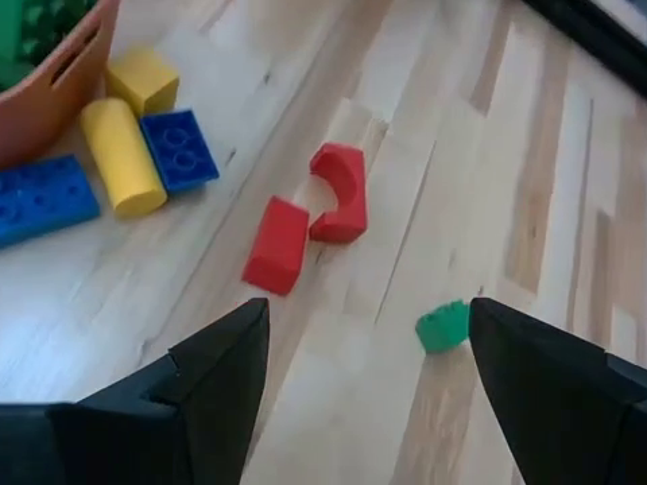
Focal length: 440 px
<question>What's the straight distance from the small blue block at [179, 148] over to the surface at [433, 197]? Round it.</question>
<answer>Close to 8 inches.</answer>
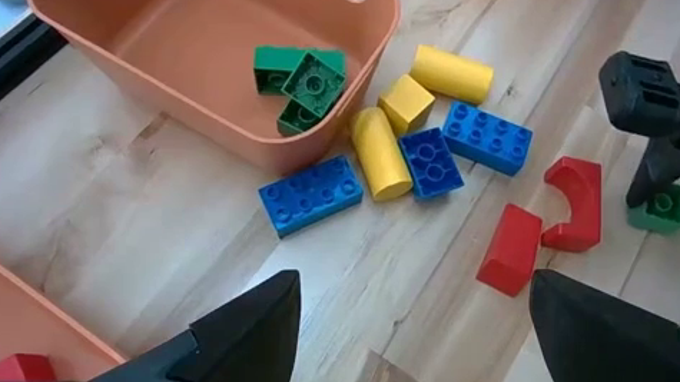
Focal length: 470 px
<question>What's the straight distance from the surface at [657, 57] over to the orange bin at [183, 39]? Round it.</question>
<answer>Close to 16 inches.</answer>
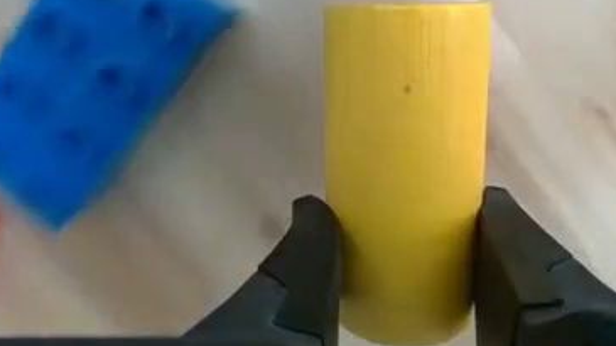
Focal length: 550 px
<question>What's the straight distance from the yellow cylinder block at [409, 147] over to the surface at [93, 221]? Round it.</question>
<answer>Close to 4 inches.</answer>
